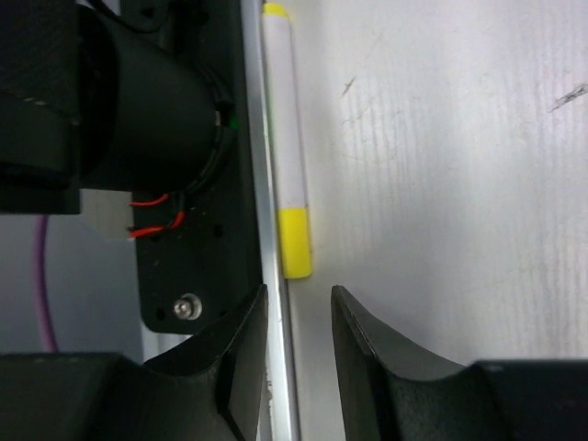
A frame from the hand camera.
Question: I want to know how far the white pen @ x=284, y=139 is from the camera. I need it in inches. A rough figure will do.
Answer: Roughly 6 in.

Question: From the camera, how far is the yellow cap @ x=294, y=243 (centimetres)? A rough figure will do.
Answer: Approximately 16 cm.

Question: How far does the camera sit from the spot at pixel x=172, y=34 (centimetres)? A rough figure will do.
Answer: Approximately 17 cm.

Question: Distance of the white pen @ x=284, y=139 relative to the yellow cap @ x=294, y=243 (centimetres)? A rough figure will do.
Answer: About 5 cm apart.

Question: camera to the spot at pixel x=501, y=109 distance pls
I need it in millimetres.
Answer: Looks like 130 mm.

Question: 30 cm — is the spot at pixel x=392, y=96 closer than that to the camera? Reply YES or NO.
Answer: YES.

